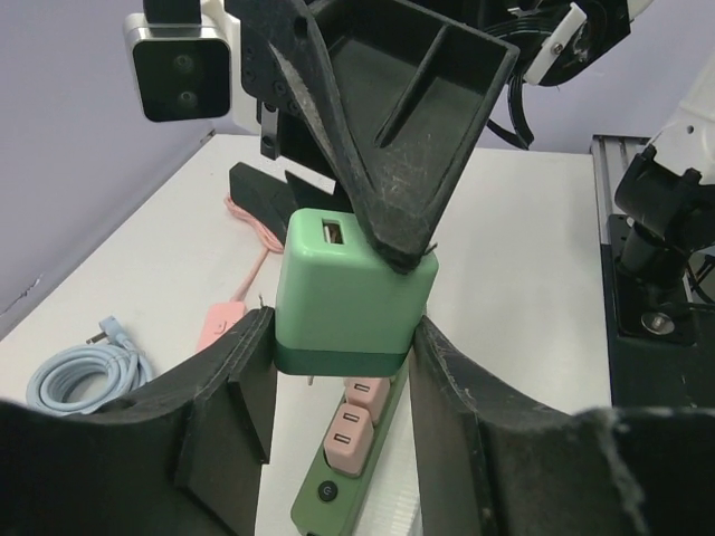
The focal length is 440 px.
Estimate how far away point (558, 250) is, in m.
0.542
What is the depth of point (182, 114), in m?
0.210
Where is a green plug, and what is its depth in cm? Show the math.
Location: (349, 313)
Opposite edges: (278, 287), (422, 311)
Size in the image = √((422 - 278)² + (311 - 287)²) = 146 px
True size ≈ 4.0 cm
Distance from the camera = focal length · true size / size in the image = 440 · 4.0 / 146 = 12.1 cm
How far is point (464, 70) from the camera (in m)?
0.136
